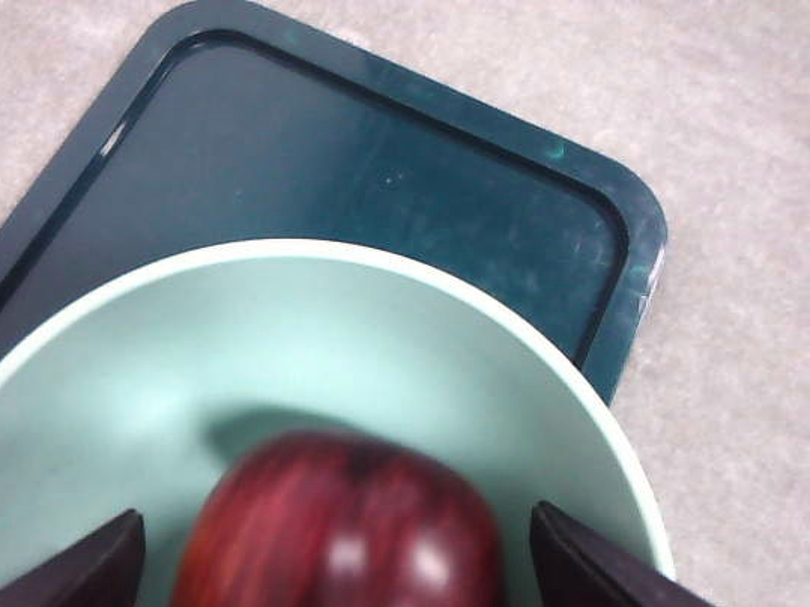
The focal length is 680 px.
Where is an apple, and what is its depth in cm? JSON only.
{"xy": [337, 594], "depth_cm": 10.3}
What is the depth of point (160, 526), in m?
0.153
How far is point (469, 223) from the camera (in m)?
0.194
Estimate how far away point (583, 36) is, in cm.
22.2
